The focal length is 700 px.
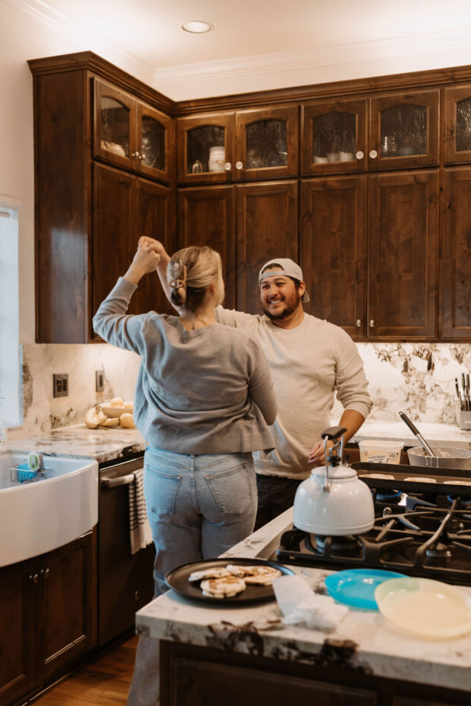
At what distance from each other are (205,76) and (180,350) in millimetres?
2923

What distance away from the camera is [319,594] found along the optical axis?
1.13 metres

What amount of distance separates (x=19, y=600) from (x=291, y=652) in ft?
5.84

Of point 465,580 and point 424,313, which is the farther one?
point 424,313

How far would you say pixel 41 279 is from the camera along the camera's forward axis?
3.35m

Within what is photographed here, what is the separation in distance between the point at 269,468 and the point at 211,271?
0.92 meters

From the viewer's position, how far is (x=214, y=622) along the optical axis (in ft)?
3.44

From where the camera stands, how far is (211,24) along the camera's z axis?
142 inches

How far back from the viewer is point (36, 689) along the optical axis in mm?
2657

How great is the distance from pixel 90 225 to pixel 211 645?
2.53m

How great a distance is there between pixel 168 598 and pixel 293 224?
116 inches

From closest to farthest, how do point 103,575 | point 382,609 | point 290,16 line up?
point 382,609
point 103,575
point 290,16

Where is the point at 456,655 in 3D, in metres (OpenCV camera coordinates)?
(0.29, 0.40, 0.93)

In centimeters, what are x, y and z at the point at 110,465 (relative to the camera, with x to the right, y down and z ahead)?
(-53, 48, 296)

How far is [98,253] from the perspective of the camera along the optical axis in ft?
10.9

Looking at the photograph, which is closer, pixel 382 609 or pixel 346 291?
pixel 382 609

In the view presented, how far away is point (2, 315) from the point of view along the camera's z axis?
3.29 meters

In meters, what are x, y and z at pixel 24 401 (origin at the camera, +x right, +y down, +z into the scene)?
(-0.98, 0.22, 3.26)

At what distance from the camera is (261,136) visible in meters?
3.91

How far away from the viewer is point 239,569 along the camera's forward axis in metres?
1.21

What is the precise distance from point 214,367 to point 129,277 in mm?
425

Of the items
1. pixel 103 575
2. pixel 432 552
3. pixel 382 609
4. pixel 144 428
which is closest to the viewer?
pixel 382 609
